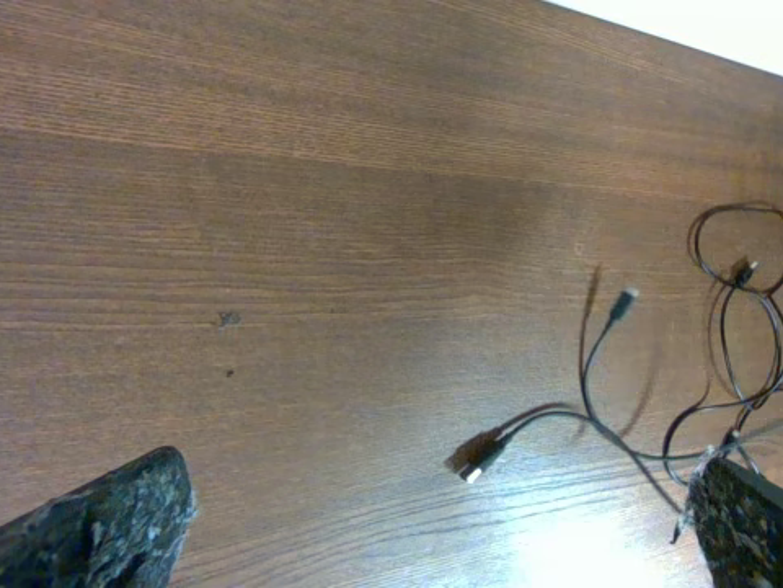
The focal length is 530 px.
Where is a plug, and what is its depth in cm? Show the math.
Position in the image: (491, 448)
Edges: (462, 478), (500, 440)
Apparent span = sqrt((500 - 462)^2 + (478 - 440)^2) = 54 px
Actual span ≈ 4.1 cm
Distance from the camera = focal length * actual span / apparent span = 530 * 4.1 / 54 = 40.2 cm
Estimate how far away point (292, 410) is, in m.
0.340
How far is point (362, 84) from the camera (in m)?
0.357
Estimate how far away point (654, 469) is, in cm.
50.3
